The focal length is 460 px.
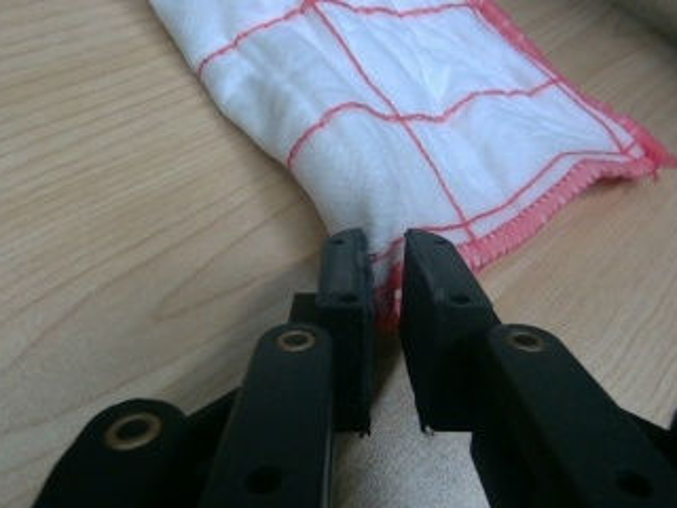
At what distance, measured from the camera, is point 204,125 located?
131 mm

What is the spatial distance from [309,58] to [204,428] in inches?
4.23

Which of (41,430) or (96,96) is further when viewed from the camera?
(96,96)

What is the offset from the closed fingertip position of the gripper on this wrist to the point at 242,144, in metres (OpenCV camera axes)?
(-0.036, -0.037, 0.012)

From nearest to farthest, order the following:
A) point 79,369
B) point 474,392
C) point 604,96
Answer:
point 474,392
point 79,369
point 604,96

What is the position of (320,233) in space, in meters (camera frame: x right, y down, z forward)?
(-0.004, -0.005, 0.111)

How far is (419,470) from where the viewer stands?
0.097 meters

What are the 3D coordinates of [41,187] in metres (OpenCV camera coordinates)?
(-0.072, -0.016, 0.111)

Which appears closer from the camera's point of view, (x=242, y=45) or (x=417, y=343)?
(x=417, y=343)

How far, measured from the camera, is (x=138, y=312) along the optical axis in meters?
0.101

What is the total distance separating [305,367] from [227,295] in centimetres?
4.8

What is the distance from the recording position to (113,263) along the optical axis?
10.5 cm

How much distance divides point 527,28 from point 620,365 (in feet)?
0.496

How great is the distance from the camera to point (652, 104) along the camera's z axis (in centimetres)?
19.3

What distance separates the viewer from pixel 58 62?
0.131 m

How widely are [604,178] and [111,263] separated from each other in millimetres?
159

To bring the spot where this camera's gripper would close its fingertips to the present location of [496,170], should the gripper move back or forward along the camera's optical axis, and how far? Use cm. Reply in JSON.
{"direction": "forward", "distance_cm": 2.7}

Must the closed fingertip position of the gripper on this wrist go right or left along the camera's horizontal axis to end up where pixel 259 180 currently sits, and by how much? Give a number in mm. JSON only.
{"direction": "left", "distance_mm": 32}

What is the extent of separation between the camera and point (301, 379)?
62 millimetres

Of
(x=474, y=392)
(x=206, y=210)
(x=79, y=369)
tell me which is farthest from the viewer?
(x=206, y=210)

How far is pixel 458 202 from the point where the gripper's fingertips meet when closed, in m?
0.033

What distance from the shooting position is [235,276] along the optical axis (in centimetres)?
11.0

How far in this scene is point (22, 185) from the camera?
11.0cm

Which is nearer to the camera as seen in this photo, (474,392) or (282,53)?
(474,392)

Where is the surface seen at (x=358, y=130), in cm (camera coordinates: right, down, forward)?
(0.5, -3.2, 11.7)

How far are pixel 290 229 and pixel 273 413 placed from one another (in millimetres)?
69

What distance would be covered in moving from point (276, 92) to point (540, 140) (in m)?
0.091
